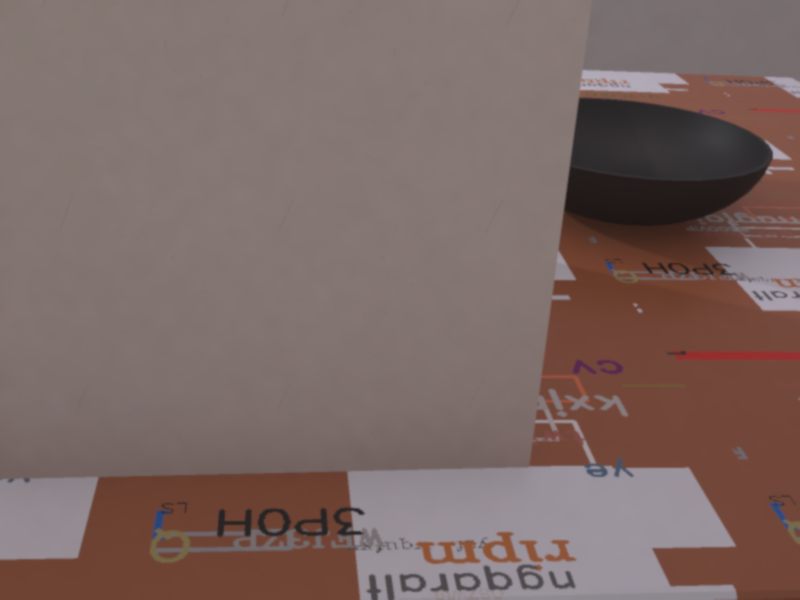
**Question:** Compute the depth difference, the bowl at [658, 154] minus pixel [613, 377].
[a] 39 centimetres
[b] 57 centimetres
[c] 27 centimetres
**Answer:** c

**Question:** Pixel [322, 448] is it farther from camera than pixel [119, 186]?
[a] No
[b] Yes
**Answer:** b

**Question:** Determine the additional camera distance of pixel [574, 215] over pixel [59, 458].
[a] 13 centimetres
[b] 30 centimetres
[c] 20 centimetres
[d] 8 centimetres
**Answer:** b

